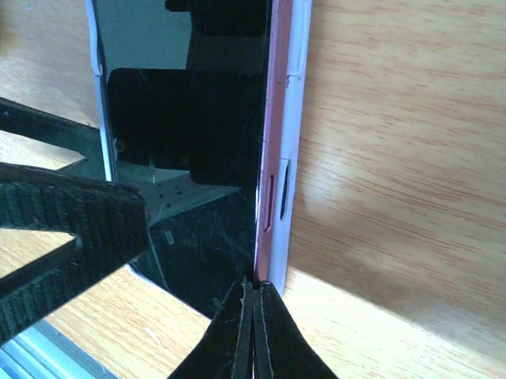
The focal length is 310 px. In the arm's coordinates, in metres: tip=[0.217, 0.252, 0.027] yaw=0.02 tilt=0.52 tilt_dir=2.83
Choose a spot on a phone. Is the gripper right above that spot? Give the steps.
Phone: pixel (195, 83)
Going straight down, the gripper lands at: (266, 281)
Error right in the image ≈ -0.022 m
Error up in the image ≈ 0.063 m
Image right, in the arm's axes = (cos(yaw), sin(yaw)) = (cos(0.02), sin(0.02)) = (1.000, 0.020)
Image up, in the arm's axes = (-sin(yaw), cos(yaw)) = (-0.020, 1.000)
Move = error right × image right + error up × image up = -0.022 × (1.000, 0.020) + 0.063 × (-0.020, 1.000) = (-0.023, 0.063) m
Goal = tip + move = (0.217, 0.252) + (-0.023, 0.063) = (0.194, 0.315) m
Length of the move = √((-0.023)² + 0.063²) = 0.067 m
Lined up (within 0.02 m)? 0.067 ≥ 0.02, so no
